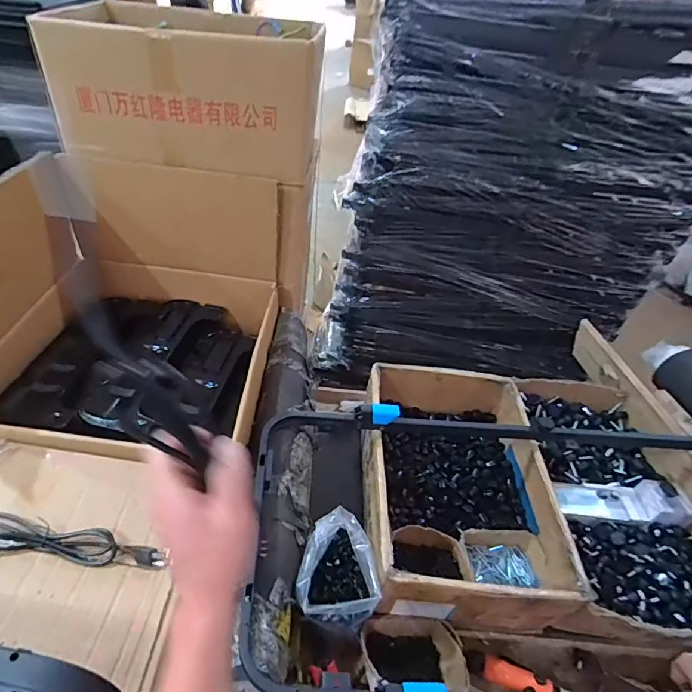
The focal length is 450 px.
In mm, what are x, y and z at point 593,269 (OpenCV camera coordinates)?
(856, -254, 1742)

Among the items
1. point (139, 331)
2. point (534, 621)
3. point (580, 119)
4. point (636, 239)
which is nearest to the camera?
point (534, 621)

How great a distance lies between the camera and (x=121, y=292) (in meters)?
1.16

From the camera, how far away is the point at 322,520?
30.72 inches

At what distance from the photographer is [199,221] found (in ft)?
3.61

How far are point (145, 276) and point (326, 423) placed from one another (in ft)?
2.14

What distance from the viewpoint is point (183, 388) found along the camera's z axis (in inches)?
38.86

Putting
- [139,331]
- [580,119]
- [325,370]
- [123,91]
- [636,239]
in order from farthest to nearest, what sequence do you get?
[325,370] > [636,239] > [580,119] > [139,331] > [123,91]

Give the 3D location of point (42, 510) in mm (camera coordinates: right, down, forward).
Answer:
(-480, 260, 636)

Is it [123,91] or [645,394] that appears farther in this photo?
[645,394]

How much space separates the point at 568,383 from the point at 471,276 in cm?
64.0

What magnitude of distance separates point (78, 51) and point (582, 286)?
5.485ft

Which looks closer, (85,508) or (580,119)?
(85,508)

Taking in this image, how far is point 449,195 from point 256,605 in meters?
1.40

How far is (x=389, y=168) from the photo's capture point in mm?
1545

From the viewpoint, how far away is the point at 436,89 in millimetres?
1446

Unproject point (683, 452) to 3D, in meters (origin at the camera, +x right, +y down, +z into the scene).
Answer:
(0.707, 0.234, 1.028)

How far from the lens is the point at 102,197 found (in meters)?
1.04

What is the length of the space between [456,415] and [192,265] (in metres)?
0.79

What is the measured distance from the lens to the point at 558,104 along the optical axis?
148.6 centimetres

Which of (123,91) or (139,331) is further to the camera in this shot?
(139,331)

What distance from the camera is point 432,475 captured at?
1.06 meters

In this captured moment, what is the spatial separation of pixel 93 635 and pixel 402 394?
0.84 meters
